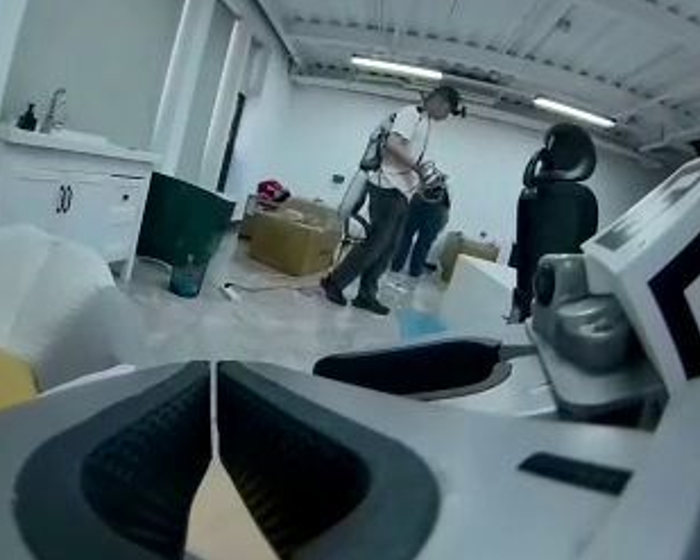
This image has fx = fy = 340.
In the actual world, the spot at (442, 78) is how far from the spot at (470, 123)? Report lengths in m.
0.78

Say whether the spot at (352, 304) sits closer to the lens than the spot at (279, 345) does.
no

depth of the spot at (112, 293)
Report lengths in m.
0.78

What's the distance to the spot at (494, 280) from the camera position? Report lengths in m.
2.26

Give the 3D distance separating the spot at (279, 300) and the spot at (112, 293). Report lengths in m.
1.61

